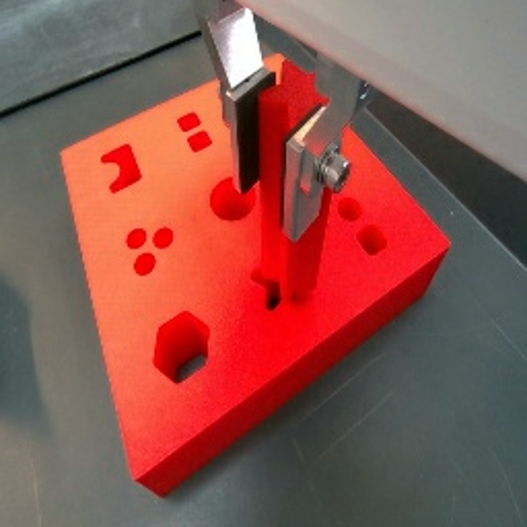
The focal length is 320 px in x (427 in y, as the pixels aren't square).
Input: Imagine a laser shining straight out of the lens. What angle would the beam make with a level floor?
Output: 54°
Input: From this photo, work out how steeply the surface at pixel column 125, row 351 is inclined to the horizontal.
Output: 1°
